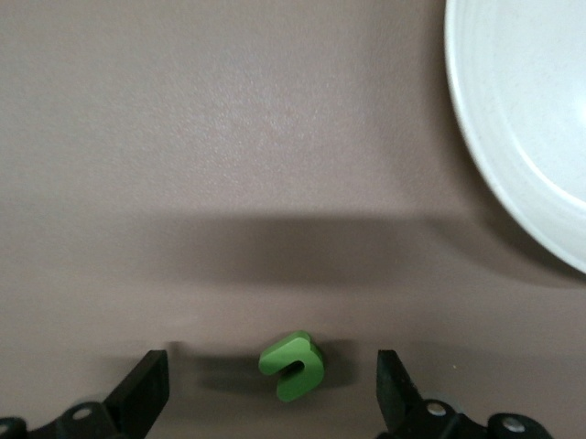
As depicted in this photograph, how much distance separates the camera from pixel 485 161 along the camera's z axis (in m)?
0.126

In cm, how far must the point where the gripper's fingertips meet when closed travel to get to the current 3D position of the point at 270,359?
1.6

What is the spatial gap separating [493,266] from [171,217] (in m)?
0.140

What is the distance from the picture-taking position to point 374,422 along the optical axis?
16.0 centimetres

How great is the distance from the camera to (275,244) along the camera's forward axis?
0.151m

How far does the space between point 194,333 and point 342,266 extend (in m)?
0.071

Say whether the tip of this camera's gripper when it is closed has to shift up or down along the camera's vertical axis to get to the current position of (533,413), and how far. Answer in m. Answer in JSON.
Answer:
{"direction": "down", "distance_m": 0.025}

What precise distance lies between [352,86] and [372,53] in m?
0.015

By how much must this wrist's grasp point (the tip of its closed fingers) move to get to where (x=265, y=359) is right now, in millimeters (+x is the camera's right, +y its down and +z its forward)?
(-2, -5, -15)

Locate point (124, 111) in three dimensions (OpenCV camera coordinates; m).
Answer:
(-0.070, -0.046, 0.144)

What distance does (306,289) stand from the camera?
0.502 feet

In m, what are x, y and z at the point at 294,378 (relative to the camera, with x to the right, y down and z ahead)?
(-0.001, 0.066, 0.150)

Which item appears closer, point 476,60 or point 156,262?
point 476,60

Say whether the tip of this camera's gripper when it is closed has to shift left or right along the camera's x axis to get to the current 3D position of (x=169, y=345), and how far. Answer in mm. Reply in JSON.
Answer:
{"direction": "left", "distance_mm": 45}

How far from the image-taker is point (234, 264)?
0.151 metres

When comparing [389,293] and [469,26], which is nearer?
[469,26]

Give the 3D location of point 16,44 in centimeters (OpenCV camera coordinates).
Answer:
(-11.2, -7.2, 14.1)

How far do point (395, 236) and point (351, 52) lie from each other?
0.078 metres

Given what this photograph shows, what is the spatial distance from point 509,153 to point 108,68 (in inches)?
6.40

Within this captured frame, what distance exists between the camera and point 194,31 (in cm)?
14.2

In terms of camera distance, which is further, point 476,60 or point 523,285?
point 523,285

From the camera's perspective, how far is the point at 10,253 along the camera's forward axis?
5.89 inches

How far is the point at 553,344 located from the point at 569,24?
0.134 metres

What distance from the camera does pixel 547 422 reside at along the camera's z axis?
16.1 cm

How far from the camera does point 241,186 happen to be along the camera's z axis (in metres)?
0.148
